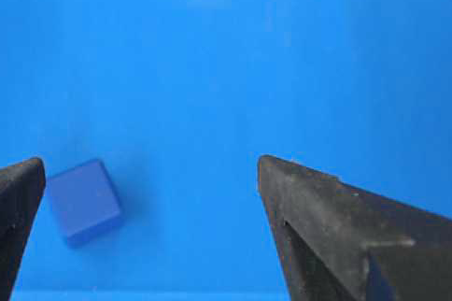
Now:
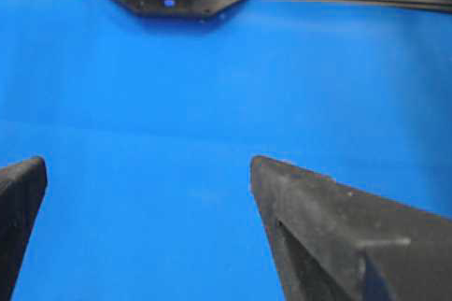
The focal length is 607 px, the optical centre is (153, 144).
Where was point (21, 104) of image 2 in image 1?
out of view
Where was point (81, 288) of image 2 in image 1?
[94, 130]
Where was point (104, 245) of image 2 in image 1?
[115, 80]
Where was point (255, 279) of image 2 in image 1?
[280, 115]
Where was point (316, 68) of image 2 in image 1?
out of view
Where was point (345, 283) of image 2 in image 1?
on the gripper
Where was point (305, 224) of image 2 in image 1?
on the gripper
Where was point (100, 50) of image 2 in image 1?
out of view
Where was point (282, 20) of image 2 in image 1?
out of view
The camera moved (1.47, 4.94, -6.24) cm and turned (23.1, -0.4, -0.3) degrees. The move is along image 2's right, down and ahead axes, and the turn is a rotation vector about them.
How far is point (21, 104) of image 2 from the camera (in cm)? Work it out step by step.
In image 1: out of view, so can't triangulate
Estimated depth: about 58.5 cm
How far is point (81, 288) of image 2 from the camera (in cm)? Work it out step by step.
In image 1: (94, 130)
Lens distortion: small
With the camera's turn undone = (94, 130) rotated by (-23.1, 0.4, 0.3) degrees = (93, 386)
Disparity in y = 386 - 288 = 98 px
Pixels from centre = 386 - 144 = 242 px
Depth = (focal length * move down - pixels from centre * move ahead) / disparity = (607 * 4.94 - 242 * (-6.24)) / 98 = (2998.58 - (-1510.08)) / 98 = 4508.66 / 98 = 46.0 cm
